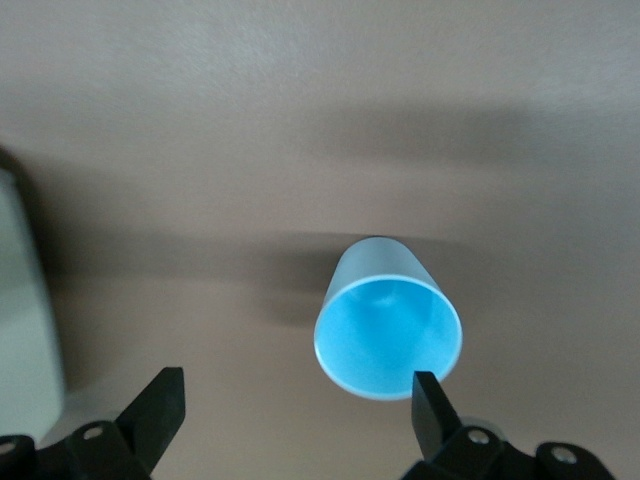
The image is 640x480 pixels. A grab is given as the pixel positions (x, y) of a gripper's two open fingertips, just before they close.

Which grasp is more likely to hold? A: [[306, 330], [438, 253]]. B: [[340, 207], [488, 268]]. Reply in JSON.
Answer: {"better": "A", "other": "slips"}

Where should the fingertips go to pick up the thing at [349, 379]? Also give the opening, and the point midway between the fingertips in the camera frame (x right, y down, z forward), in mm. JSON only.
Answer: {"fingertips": [[306, 320], [461, 300]], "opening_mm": 90, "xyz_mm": [34, 38, 224]}

